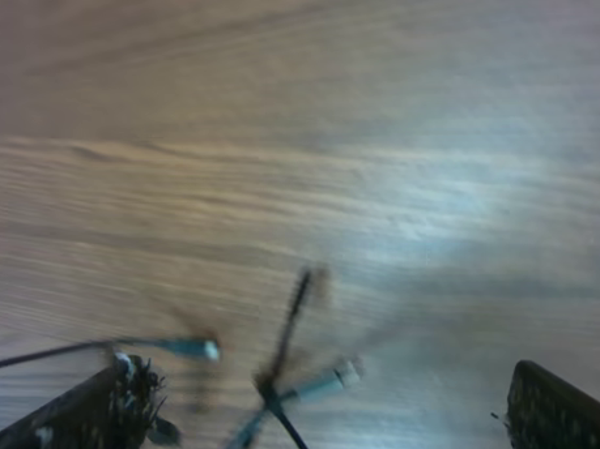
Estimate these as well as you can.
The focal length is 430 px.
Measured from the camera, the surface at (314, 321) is 28.4 cm away.
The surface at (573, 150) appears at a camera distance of 23.0 cm.
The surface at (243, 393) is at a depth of 30.1 cm.
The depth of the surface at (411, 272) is 26.2 cm.
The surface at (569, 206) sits 23.0 cm from the camera.
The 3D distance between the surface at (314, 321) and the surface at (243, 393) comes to 7.5 cm.
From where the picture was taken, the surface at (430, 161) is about 25.9 cm away.
